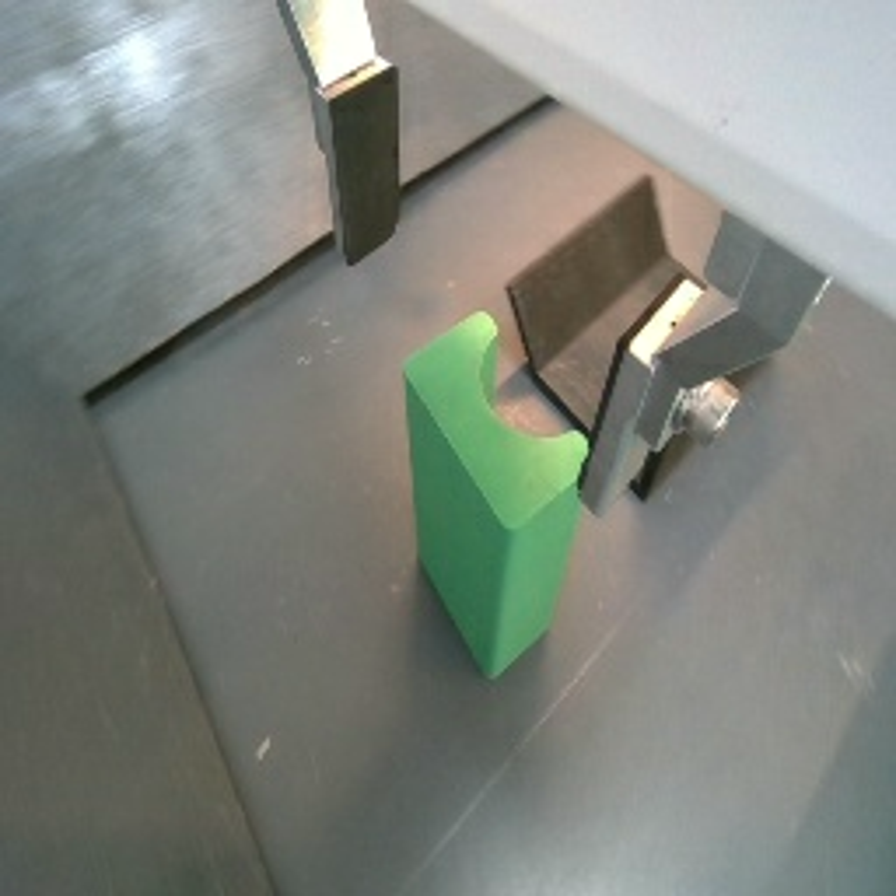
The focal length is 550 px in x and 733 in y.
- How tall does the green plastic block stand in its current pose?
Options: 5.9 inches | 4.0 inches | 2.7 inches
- 4.0 inches
